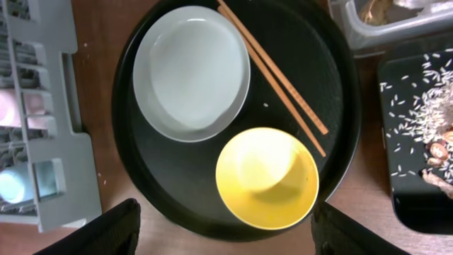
The black tray at 170,166 — depth (centimeters)?
Answer: 37.1 centimetres.
What gripper opening do I need for the yellow bowl at 266,170 (centimeters)?
Answer: 11.9 centimetres.
I want to know how far the black tray at 170,166 is from the yellow bowl at 266,170. Answer in centimeters.
Answer: 15.6 centimetres.
depth of the yellow bowl at 266,170
Answer in centimeters.
Answer: 30.8 centimetres.
